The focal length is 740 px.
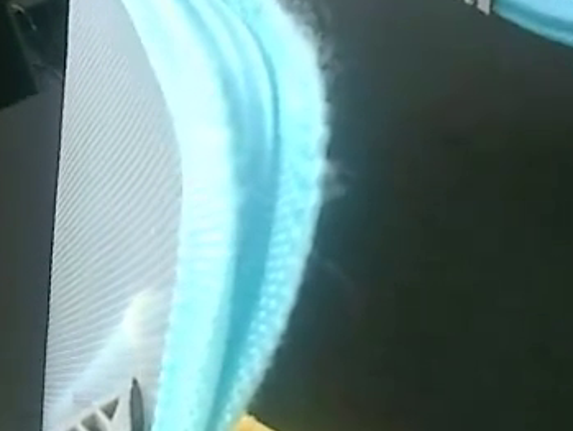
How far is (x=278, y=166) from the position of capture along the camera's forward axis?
0.12m

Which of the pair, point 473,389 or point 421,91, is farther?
point 421,91

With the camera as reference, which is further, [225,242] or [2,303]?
[2,303]

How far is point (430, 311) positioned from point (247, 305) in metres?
0.23

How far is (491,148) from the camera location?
39.7 cm

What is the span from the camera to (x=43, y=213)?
0.39 meters

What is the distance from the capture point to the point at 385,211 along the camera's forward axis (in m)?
0.37

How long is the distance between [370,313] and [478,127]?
0.448 feet

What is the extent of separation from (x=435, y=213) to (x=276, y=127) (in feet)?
0.86

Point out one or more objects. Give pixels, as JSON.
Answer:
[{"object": "pouch", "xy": [114, 165]}]

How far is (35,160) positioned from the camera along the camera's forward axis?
42.7 centimetres

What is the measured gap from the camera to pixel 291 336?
323 millimetres

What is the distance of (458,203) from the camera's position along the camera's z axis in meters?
0.37

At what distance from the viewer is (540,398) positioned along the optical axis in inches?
11.51

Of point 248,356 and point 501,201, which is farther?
point 501,201

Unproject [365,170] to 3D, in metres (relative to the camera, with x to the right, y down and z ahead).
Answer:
(0.041, -0.023, 0.395)

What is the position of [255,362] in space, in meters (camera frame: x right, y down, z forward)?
(-0.005, 0.022, 0.111)

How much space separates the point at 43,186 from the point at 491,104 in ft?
0.82
